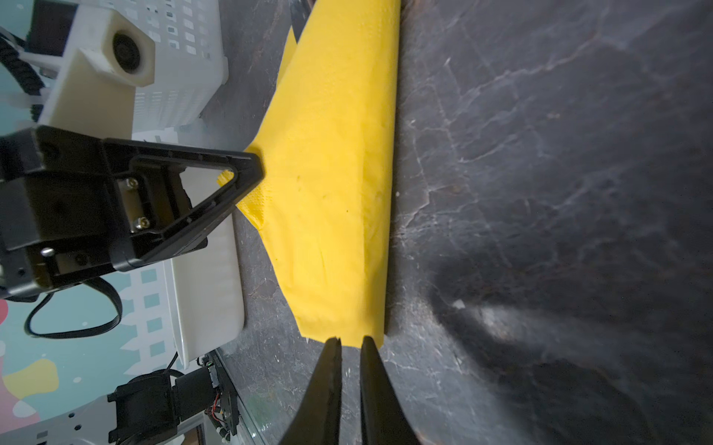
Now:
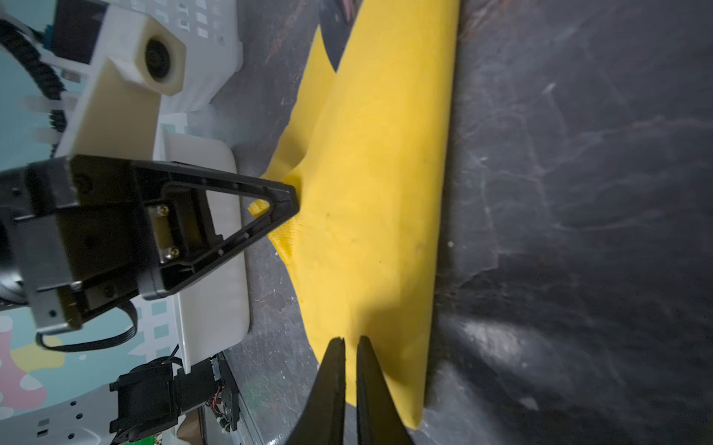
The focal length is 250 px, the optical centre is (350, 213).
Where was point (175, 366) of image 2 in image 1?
[173, 377]
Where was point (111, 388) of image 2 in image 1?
[109, 399]
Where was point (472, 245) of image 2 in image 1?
[411, 190]
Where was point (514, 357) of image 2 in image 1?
[445, 270]
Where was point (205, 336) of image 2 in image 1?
[202, 332]
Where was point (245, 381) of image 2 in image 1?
[243, 379]
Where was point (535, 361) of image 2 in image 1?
[459, 268]
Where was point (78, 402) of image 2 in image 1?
[76, 414]
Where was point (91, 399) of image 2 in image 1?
[89, 411]
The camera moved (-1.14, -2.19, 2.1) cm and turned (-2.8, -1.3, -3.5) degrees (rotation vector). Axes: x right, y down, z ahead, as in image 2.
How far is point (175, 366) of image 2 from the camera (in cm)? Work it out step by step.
Same point in image 1: (173, 377)
Lens distortion: small, but non-square pixels can throw off triangulation
Estimated depth ~ 40.9 cm
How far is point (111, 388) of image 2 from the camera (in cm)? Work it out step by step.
Same point in image 1: (109, 399)
Lens distortion: small, but non-square pixels can throw off triangulation
Estimated depth ~ 33.9 cm
